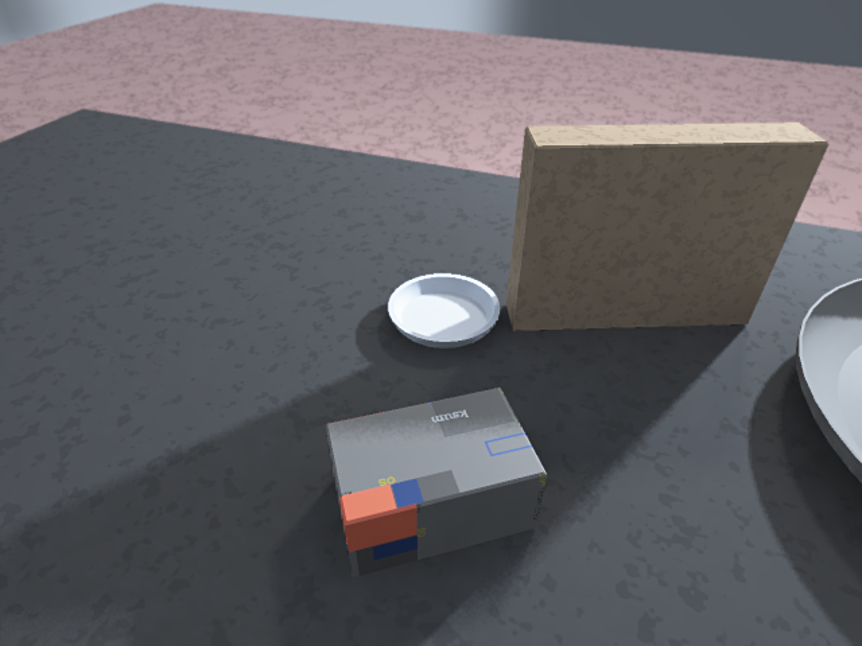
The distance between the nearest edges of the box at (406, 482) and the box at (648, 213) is 2.6 inches.
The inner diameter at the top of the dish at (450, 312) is 1.8 inches.
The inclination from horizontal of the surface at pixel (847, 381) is 0 degrees.
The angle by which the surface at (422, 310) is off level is 0 degrees.
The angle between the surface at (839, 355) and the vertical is 69 degrees.
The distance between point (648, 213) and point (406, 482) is 5.7 inches.
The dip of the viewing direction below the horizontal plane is 39 degrees.
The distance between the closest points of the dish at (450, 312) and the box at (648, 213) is 0.2 inches.
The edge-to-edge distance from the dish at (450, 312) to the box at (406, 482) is 1.9 inches.
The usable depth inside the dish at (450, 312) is 0.3 inches.
